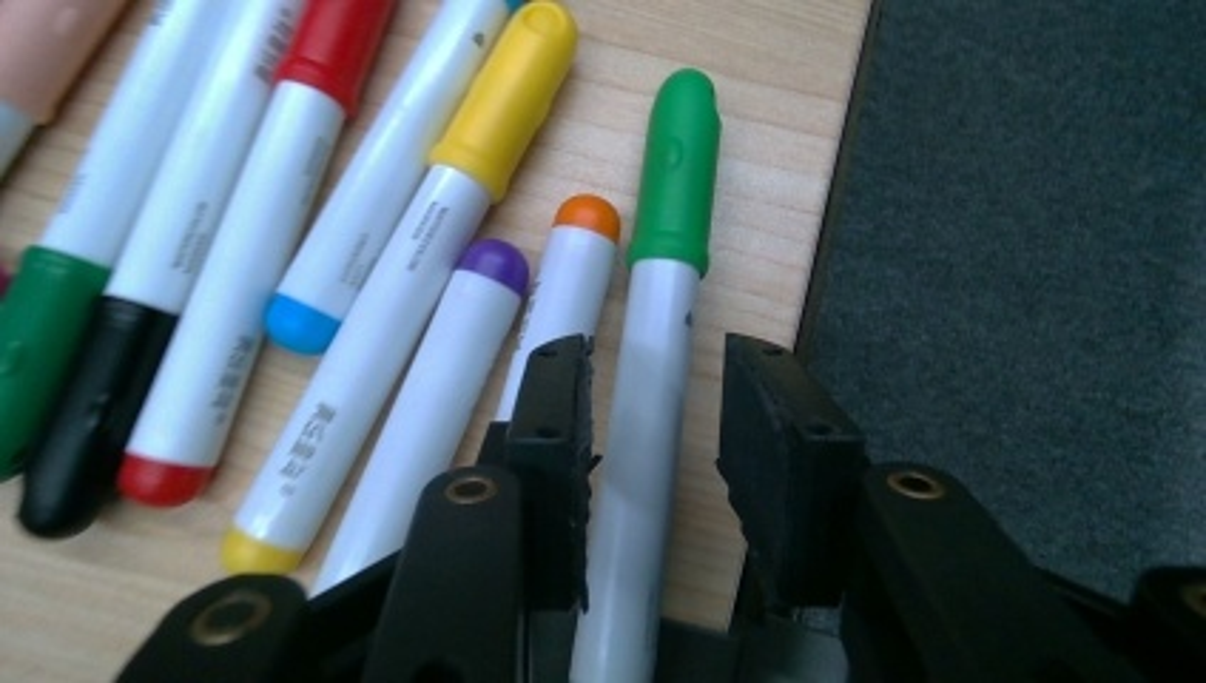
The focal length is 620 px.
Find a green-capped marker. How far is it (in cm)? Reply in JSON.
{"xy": [672, 214], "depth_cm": 12.7}
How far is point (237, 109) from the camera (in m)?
0.13
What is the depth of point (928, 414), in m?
0.79
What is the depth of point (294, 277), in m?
0.13
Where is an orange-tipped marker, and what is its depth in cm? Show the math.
Location: (575, 268)
Opposite edges: (530, 303), (596, 322)
Span in pixels = √((596 − 530)² + (322 − 303)²) = 69 px
Actual span ≈ 1.4 cm
Distance from the camera = focal length × actual span ÷ span in pixels = 620 × 1.4 ÷ 69 = 12.6 cm
